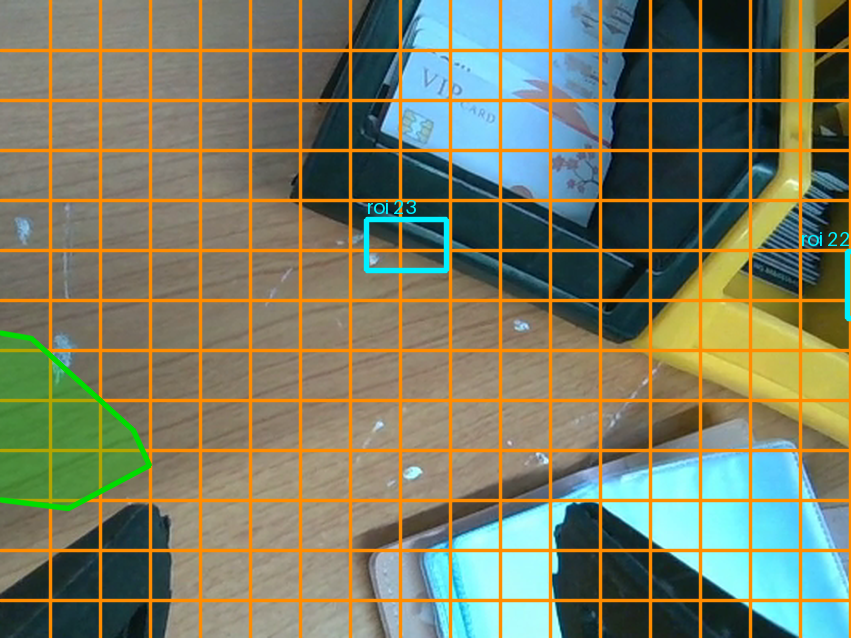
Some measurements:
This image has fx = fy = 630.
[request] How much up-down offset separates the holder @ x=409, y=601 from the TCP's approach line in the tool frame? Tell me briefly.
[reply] Move 8 cm down.
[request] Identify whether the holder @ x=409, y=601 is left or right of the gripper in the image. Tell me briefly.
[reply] Right!
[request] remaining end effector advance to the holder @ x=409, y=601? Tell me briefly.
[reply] The holder @ x=409, y=601: 6 cm.
